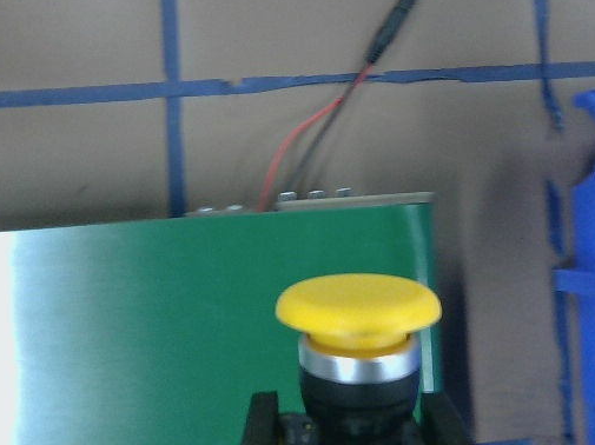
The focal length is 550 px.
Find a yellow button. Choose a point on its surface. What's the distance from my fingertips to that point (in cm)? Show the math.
Where the fingertips would meet: at (349, 425), depth: about 16.0 cm
Yellow button: at (346, 311), depth: about 13.8 cm
Ahead = object depth - fingertip depth = 13.8 - 16.0 = -2.2 cm
Right of the fingertips: about -0.2 cm
Down from the fingertips: about -3.7 cm
Distance = sqrt(ahead^2 + right^2 + down^2) = sqrt((-2.2)^2 + (-0.2)^2 + (-3.7)^2) = 4.3 cm
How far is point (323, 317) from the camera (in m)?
0.138
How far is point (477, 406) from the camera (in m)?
0.348
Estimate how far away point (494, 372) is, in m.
0.349
